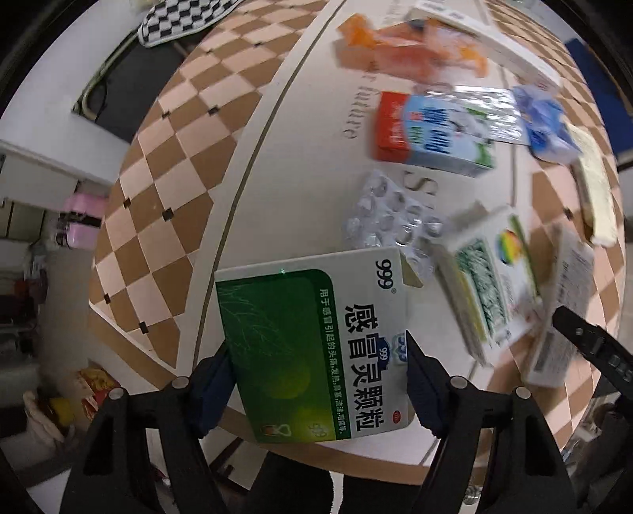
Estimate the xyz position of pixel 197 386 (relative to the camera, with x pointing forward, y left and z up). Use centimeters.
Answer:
(6.9, 4.2, -4.1)

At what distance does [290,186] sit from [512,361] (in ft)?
0.701

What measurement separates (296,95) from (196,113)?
106 millimetres

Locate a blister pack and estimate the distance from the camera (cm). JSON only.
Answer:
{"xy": [391, 217], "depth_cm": 15.0}

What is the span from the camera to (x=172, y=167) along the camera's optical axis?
182 mm

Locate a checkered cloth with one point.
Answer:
(186,19)

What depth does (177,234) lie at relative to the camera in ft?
0.575

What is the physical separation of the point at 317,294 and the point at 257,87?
8.12 inches

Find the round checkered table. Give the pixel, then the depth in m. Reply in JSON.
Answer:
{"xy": [165, 189], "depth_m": 0.181}

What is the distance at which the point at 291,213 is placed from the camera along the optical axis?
16.0 centimetres

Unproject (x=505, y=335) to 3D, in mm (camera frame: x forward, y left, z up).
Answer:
(128, -131, -48)

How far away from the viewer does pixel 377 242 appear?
150 mm

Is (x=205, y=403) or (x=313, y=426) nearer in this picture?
(x=205, y=403)

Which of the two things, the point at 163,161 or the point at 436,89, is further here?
the point at 163,161

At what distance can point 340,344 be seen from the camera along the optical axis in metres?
0.085

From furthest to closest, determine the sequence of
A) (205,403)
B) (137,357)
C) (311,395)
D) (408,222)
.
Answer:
1. (137,357)
2. (408,222)
3. (311,395)
4. (205,403)

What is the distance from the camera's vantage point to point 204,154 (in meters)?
0.177

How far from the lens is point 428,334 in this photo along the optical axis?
141 millimetres

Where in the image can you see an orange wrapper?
(403, 51)

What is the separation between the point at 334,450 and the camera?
0.146 meters

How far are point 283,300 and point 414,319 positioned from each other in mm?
97
